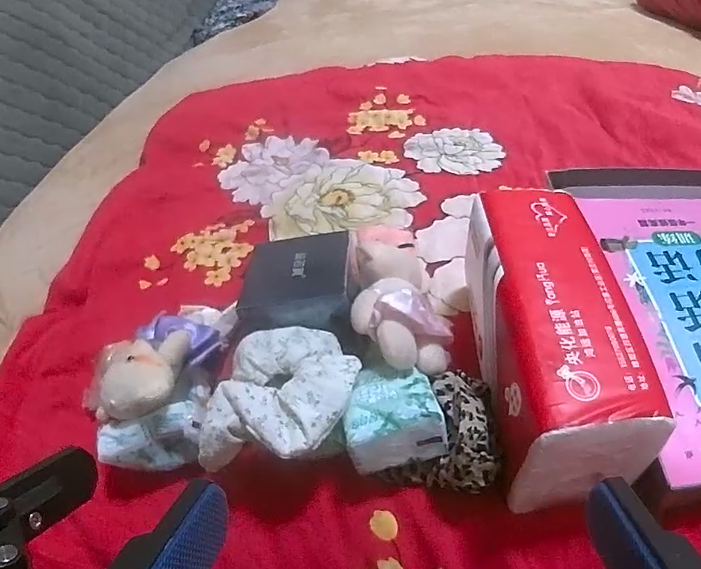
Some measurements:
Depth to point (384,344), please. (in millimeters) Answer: 282 mm
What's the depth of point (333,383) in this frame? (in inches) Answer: 10.0 in
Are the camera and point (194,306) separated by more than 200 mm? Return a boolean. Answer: true
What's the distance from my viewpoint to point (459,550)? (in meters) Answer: 0.228 m
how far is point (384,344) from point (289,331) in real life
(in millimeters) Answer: 63 mm
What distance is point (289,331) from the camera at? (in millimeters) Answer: 306 mm
